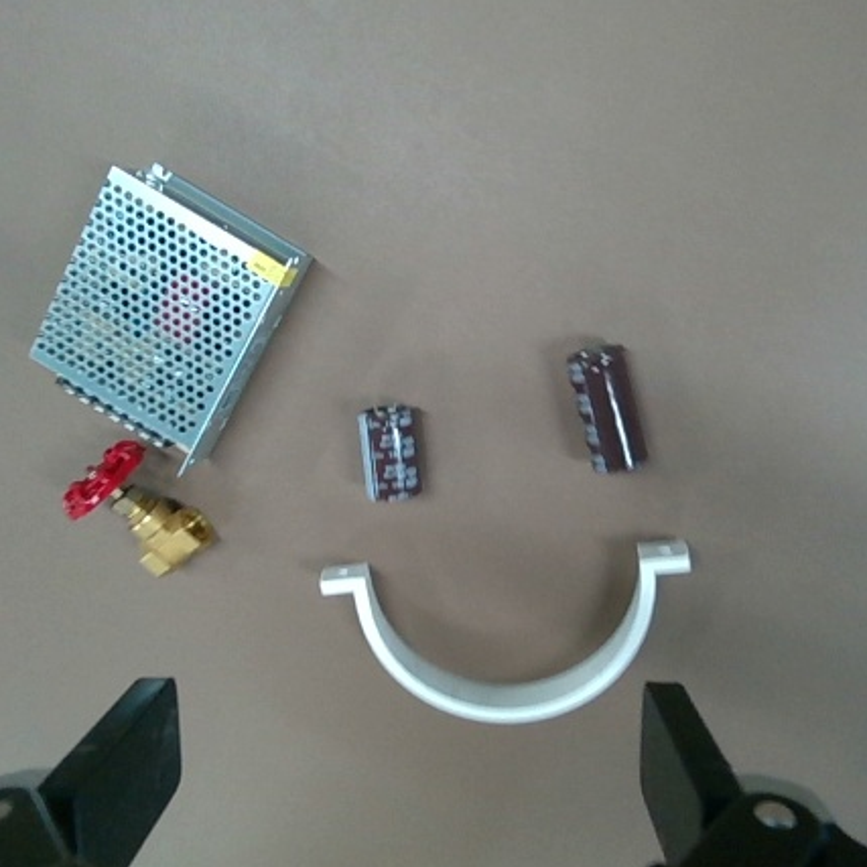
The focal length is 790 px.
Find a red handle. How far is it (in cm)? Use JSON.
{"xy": [102, 482], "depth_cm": 41.5}
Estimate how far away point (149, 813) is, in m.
0.135
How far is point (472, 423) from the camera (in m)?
0.428
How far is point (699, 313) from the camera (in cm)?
40.5
